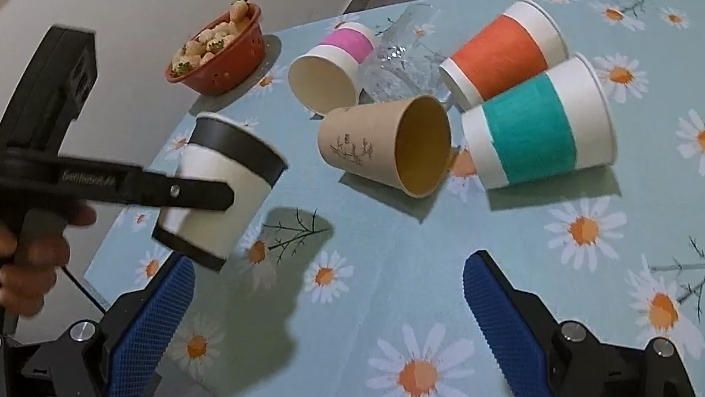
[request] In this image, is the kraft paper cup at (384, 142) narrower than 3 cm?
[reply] no
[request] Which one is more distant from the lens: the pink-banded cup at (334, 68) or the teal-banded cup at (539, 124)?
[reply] the pink-banded cup
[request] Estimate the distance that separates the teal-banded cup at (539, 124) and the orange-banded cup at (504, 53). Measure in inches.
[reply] around 3 in
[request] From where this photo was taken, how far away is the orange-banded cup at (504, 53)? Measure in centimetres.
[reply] around 24 cm
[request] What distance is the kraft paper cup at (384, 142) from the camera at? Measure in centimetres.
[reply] around 23 cm
